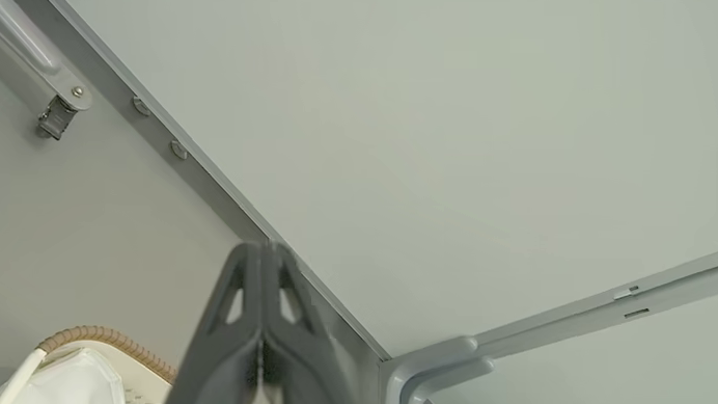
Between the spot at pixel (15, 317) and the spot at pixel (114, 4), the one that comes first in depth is the spot at pixel (15, 317).
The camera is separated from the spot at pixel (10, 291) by 0.479 metres.
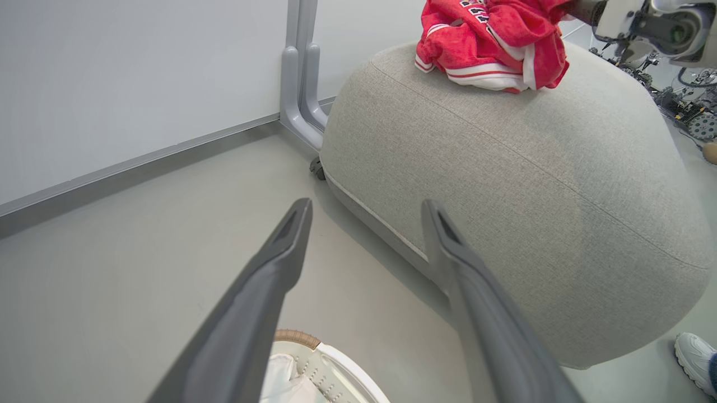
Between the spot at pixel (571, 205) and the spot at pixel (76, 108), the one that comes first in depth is the spot at pixel (571, 205).
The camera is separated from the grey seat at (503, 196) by 0.333 metres.
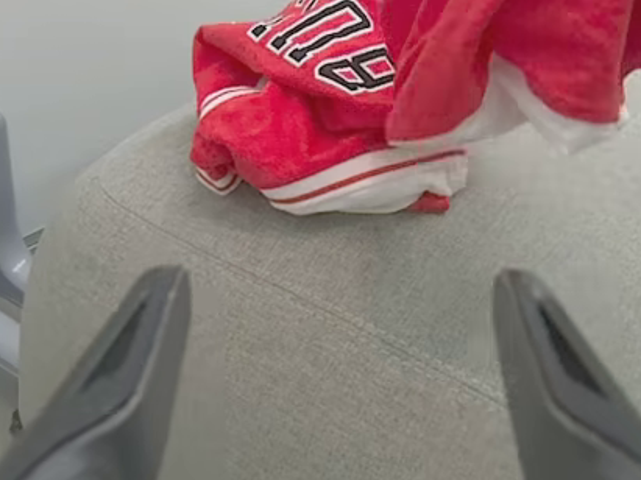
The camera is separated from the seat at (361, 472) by 0.390 metres.
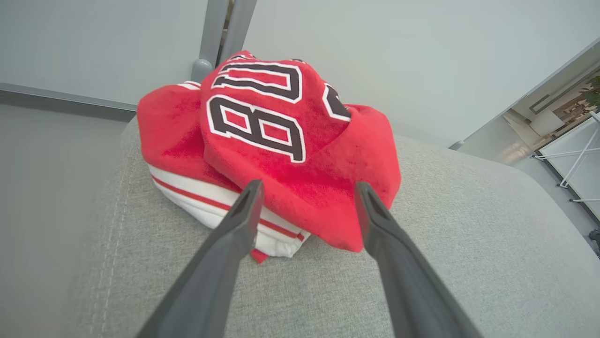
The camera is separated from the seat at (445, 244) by 0.268 metres.
